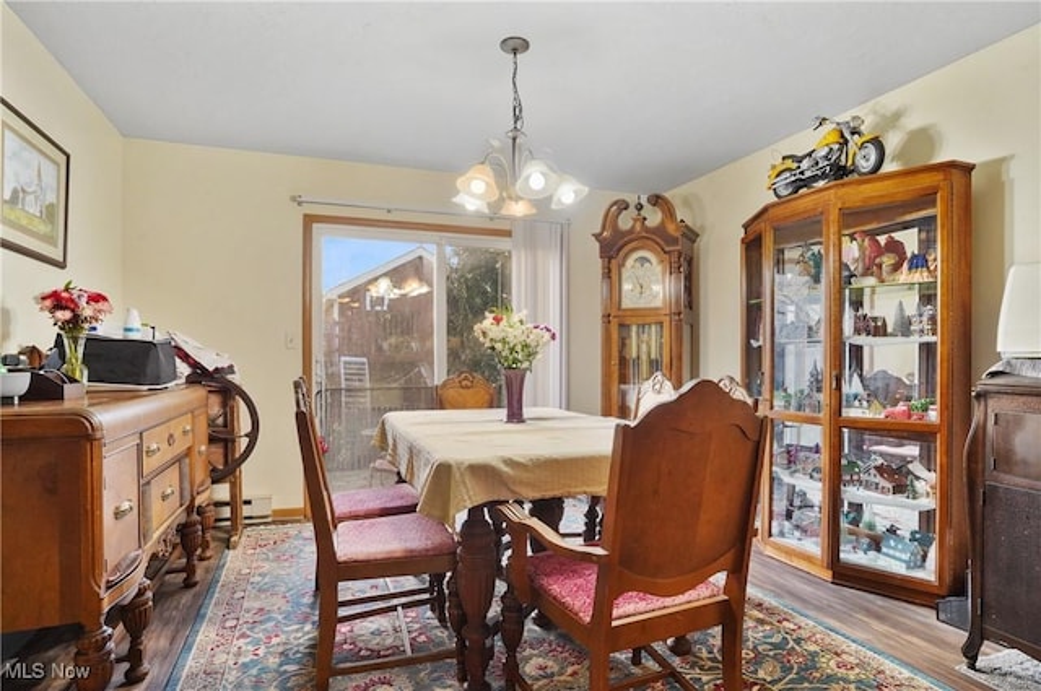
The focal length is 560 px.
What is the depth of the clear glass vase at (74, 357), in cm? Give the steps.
Opposite edges: (75, 332), (77, 381)
Real size ≈ 16.7 cm
Apparent size = √((77 − 75)² + (381 − 332)²) = 49 px
Depth = focal length × real size ÷ apparent size = 560 × 16.7 ÷ 49 = 190.9 cm
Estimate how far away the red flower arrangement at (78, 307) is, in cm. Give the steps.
Opposite edges: (36, 303), (112, 303)
Real size ≈ 25.1 cm
Apparent size = 112 − 36 = 76 px
Depth = focal length × real size ÷ apparent size = 560 × 25.1 ÷ 76 = 184.9 cm
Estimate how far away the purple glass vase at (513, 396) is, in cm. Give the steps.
Opposite edges: (515, 368), (515, 423)
Real size ≈ 23.7 cm
Apparent size = 423 − 368 = 55 px
Depth = focal length × real size ÷ apparent size = 560 × 23.7 ÷ 55 = 241.3 cm
